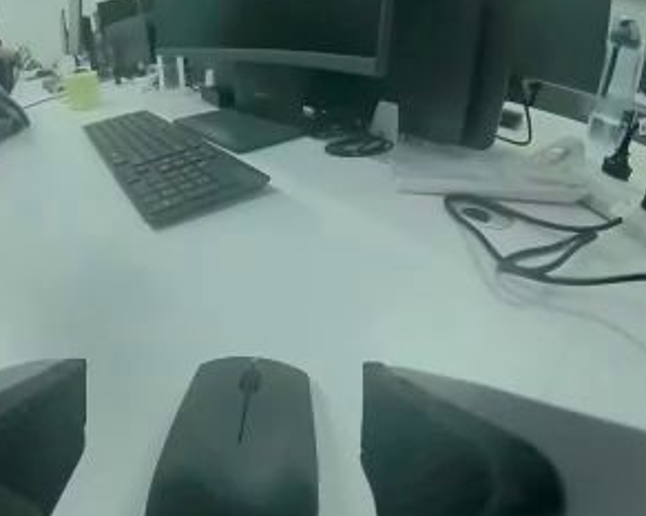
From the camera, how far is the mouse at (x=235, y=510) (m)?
0.102 m
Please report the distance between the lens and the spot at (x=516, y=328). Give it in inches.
8.9 in
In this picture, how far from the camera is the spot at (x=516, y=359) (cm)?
20.5 cm
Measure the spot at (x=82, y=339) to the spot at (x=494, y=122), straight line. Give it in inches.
19.8 in
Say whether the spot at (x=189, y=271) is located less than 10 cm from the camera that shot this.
no
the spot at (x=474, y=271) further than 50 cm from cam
no
